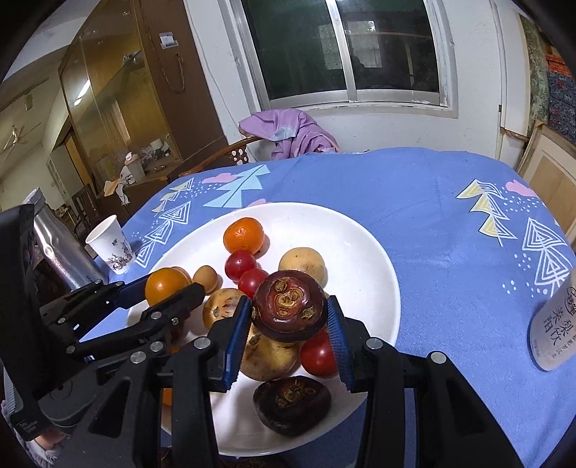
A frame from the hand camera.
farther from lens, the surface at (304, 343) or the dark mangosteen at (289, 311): surface at (304, 343)
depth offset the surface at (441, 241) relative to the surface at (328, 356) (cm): 8.2
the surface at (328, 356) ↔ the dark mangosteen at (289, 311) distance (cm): 4.5
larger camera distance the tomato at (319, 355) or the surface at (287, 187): surface at (287, 187)
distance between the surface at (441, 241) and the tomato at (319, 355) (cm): 18.5
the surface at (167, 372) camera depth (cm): 6.1
